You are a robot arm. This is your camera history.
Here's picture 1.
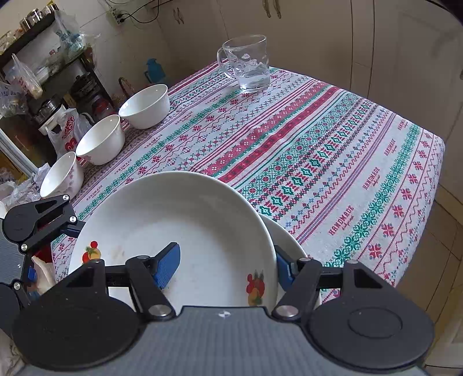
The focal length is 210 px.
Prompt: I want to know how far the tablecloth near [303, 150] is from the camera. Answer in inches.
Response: 10.2

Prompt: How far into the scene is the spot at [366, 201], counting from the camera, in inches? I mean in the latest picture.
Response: 7.8

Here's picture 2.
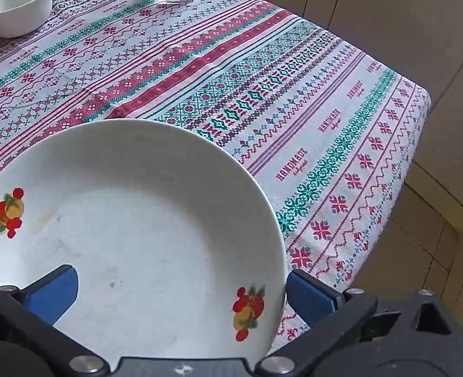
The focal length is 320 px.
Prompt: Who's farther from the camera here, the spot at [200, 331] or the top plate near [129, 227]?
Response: top plate near [129, 227]

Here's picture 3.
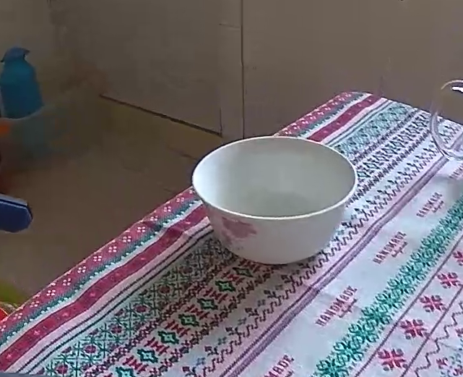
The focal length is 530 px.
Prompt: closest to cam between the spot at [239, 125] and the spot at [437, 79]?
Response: spot at [437, 79]

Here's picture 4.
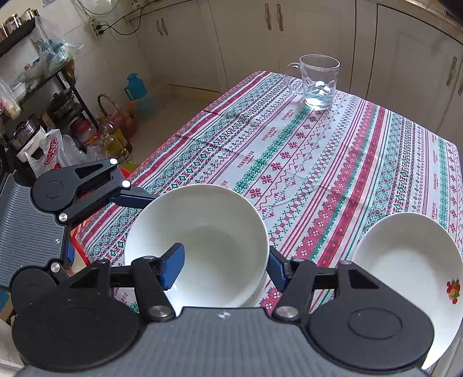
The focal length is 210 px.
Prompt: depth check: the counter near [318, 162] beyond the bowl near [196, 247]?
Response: yes

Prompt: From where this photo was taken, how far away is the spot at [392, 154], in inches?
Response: 11.1

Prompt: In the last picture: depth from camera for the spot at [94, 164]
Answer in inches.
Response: 6.5

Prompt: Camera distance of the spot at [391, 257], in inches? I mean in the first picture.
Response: 6.2

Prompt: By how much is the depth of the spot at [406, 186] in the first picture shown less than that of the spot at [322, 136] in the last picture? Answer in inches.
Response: 5.9

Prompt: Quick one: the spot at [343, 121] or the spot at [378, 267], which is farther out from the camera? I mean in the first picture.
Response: spot at [343, 121]

